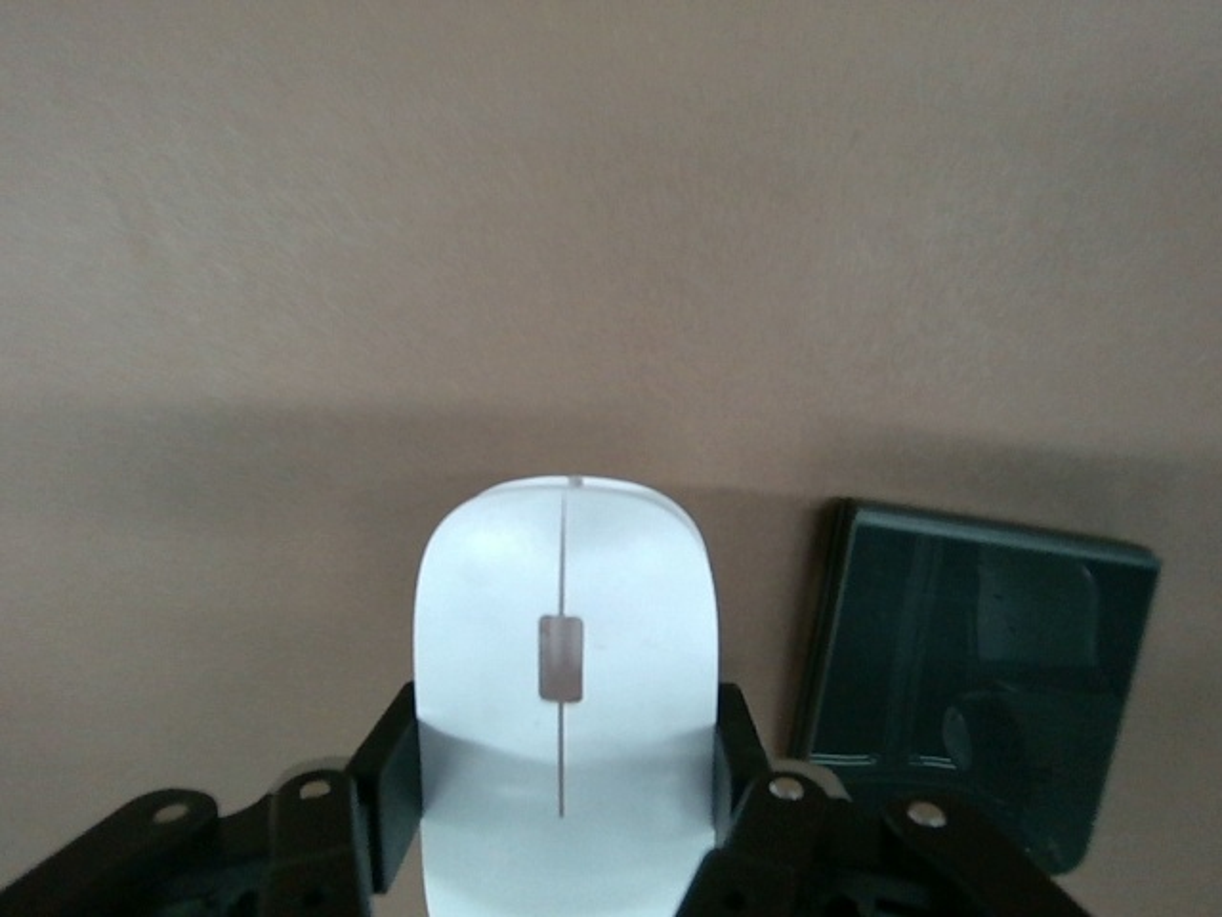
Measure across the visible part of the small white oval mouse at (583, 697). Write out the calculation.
Real size ~ 5.4 cm
Endpoints: (417, 697), (715, 697)
Size in the image = 715 - 417 = 298 px
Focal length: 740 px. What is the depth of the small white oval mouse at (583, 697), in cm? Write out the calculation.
Depth = focal length * real size / size in the image = 740 * 5.4 / 298 = 13.4 cm
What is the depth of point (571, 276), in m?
0.18
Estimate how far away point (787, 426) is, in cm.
17.8
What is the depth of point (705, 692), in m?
0.13
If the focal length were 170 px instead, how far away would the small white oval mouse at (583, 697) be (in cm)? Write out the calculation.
Depth = focal length * real size / size in the image = 170 * 5.4 / 298 = 3.1 cm
